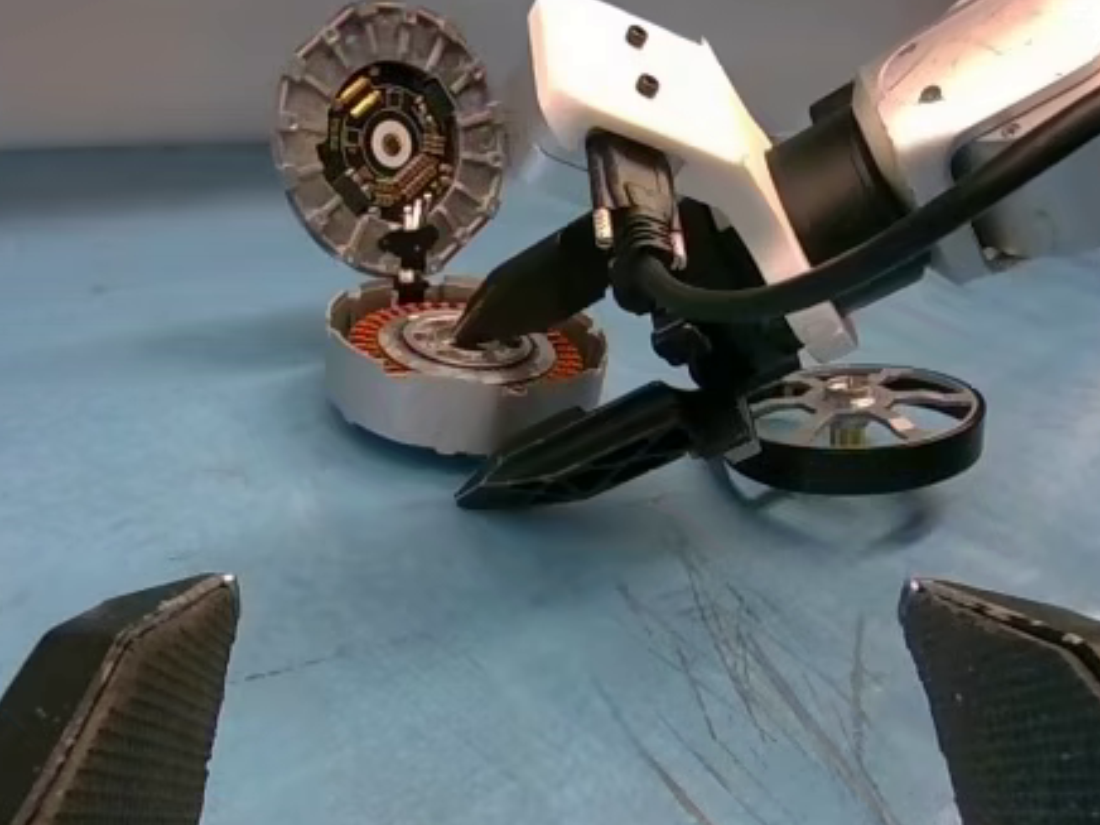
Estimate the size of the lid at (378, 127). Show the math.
Real size ~ 8.9 cm
Edges: (300, 49), (479, 228)
Size in the image = sqrt((479 - 300)**2 + (228 - 49)**2) = 253 px
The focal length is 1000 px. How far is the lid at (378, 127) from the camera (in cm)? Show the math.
Depth = focal length * real size / size in the image = 1000 * 8.9 / 253 = 35.2 cm
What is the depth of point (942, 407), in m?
0.33
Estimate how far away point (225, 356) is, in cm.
35.8
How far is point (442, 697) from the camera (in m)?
0.23
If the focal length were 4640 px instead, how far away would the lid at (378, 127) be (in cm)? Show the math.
Depth = focal length * real size / size in the image = 4640 * 8.9 / 253 = 163.2 cm
